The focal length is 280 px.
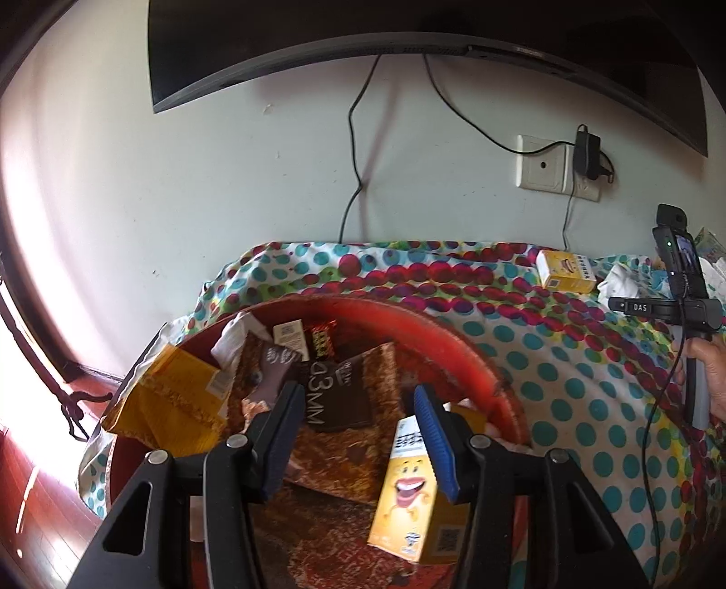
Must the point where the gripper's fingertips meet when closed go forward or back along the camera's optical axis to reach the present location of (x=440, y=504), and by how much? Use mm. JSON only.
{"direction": "back", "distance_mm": 28}

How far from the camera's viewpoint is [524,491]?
5.8 cm

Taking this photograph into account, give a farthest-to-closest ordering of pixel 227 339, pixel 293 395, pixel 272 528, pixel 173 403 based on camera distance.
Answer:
1. pixel 227 339
2. pixel 173 403
3. pixel 272 528
4. pixel 293 395

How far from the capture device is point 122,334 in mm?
701

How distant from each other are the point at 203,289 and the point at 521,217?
609 millimetres

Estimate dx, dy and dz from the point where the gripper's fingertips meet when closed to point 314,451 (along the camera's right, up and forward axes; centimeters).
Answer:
(-2.6, -4.9, 2.1)

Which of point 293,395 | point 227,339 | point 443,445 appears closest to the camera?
point 443,445

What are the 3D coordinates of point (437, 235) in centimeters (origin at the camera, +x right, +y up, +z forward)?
(12.6, 12.2, 41.7)

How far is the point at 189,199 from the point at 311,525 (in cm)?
52.4

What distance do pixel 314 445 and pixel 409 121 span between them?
1.295 ft

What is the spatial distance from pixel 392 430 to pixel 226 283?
1.150ft

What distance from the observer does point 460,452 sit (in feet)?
0.229

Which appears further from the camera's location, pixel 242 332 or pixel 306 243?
pixel 306 243

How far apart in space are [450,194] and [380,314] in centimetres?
23.4

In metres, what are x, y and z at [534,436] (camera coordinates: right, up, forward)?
(0.142, -0.100, 0.174)

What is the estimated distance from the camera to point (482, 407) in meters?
0.192

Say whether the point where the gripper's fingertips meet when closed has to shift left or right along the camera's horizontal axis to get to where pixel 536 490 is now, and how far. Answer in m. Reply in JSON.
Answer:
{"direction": "right", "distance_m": 0.052}

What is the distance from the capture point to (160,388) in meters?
0.177

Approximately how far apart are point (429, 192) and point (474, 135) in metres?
0.115

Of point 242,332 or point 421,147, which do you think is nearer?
point 242,332

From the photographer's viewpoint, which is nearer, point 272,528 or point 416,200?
point 272,528

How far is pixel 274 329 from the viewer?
0.874ft

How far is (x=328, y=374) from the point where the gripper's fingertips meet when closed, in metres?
0.067

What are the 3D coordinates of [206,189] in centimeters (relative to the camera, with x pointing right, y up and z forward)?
(-26.7, 21.8, 40.1)

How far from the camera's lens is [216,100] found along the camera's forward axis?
11.92 inches

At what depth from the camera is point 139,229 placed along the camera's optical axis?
0.456 metres

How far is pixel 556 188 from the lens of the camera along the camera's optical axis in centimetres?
32.4
